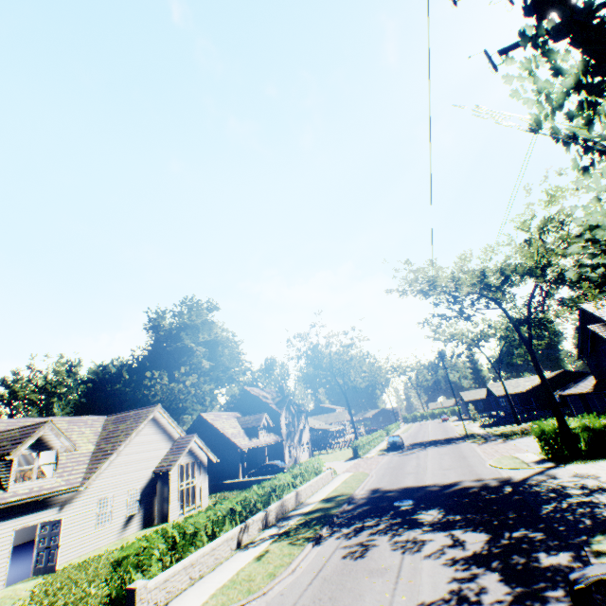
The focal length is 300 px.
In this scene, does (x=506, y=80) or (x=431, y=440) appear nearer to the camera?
(x=506, y=80)

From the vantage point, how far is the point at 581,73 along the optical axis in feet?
10.5

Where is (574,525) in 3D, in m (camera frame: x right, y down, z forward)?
(9.32, 7.66, 10.41)

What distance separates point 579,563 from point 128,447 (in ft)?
76.0

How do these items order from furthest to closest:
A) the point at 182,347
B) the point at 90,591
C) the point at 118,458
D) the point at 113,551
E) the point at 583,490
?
the point at 182,347, the point at 118,458, the point at 113,551, the point at 583,490, the point at 90,591

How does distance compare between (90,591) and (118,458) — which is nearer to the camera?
(90,591)

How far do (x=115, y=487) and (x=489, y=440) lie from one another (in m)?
35.3

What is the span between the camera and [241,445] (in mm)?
32406

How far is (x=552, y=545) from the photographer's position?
9406mm

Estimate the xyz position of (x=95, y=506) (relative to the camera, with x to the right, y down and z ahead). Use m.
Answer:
(-12.15, 11.88, 17.72)

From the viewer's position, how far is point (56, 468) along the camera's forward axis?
16.6 m

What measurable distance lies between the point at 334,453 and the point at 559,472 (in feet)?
117

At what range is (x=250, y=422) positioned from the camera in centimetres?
3728

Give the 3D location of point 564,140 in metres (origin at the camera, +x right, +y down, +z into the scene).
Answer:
(2.66, -1.65, 3.08)

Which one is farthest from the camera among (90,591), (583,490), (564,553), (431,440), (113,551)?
(431,440)

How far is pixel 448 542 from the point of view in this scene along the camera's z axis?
10836 mm

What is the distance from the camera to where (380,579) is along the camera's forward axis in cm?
918

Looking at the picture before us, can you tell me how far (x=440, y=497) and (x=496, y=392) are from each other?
45.1 metres

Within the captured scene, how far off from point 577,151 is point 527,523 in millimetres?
13712

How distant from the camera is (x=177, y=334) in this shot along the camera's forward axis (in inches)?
2611

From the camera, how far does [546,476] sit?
650 inches

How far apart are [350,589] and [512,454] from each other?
836 inches

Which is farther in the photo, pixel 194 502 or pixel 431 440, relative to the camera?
pixel 431 440
